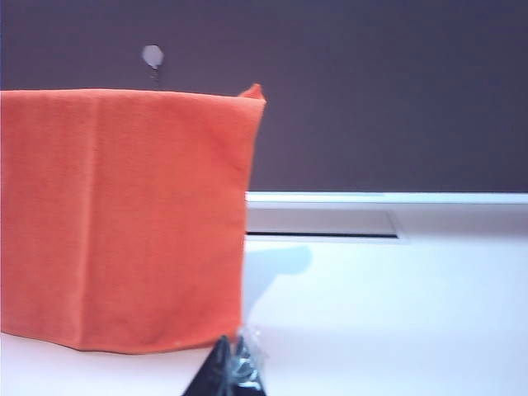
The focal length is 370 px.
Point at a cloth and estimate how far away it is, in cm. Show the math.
Location: (125, 181)
Opposite edges: (132, 91), (132, 352)
Size in the image = 352 - 91 = 261 px
True size ~ 23.7 cm
Depth = focal length * true size / size in the image = 370 * 23.7 / 261 = 33.6 cm
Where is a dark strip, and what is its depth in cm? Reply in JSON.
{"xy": [332, 234], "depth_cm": 55.2}
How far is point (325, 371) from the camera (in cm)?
31.9
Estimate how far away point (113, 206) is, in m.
0.34
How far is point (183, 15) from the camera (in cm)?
56.5
